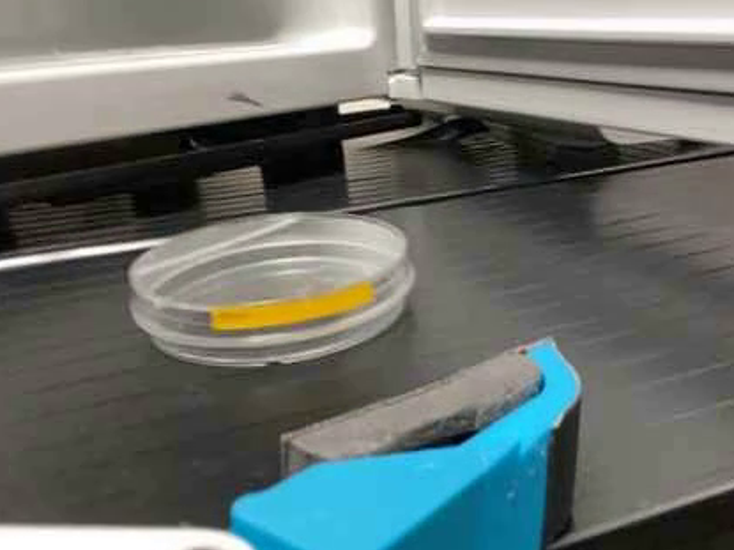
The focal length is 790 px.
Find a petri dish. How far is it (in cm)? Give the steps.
Location: (298, 315)
Opposite edges: (129, 303), (414, 275)
Size in pixels = √((414 - 129)² + (303 - 275)²) = 286 px
Physical size ≈ 9.0 cm
Depth = focal length · physical size / size in pixels = 790 · 9.0 / 286 = 24.9 cm
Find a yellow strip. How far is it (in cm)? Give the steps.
Location: (262, 315)
Opposite edges: (210, 323), (374, 295)
Size in pixels = √((374 - 210)² + (323 - 295)²) = 166 px
Physical size ≈ 4.8 cm
Depth = focal length · physical size / size in pixels = 790 · 4.8 / 166 = 22.8 cm
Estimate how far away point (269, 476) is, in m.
0.181
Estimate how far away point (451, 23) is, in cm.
44.1
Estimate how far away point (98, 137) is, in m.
0.386
